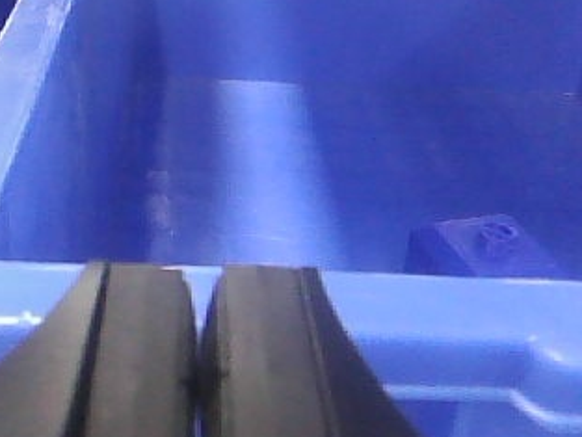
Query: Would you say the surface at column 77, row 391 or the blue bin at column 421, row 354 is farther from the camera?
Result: blue bin at column 421, row 354
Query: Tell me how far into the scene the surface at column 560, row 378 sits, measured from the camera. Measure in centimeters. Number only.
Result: 17.4
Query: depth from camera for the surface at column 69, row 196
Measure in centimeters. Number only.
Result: 30.6
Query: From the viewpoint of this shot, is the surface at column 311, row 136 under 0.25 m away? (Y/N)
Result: N.
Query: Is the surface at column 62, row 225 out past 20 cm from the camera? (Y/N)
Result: Y.
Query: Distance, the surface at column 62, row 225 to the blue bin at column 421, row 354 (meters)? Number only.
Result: 0.156
